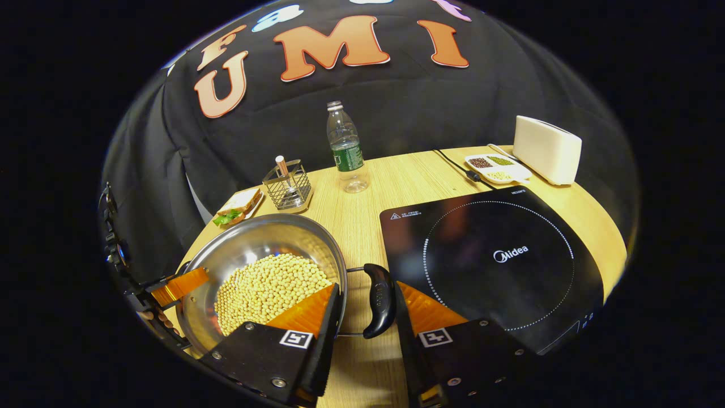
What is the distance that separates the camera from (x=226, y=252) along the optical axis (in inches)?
9.19

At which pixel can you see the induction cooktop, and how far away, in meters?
(498, 255), 0.147 meters

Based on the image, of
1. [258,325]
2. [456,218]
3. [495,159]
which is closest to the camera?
[258,325]

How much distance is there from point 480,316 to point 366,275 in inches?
6.06

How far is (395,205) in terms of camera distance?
1.116ft

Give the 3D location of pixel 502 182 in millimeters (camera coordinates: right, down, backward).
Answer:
(304, -64, -309)

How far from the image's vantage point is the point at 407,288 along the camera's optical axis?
0.127 m

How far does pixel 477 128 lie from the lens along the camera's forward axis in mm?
528

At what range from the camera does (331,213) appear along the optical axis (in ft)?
1.200

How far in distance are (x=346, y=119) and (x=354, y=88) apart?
0.257 meters

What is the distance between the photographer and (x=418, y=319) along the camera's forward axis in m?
0.084

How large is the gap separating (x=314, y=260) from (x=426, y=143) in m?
0.567

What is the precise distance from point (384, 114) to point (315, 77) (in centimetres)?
26.9

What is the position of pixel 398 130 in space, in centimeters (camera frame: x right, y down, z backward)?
(11.5, -29.5, -54.3)

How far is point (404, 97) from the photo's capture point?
466 millimetres

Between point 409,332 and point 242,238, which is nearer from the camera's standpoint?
point 409,332

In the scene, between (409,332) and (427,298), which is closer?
(409,332)

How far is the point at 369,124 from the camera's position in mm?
530
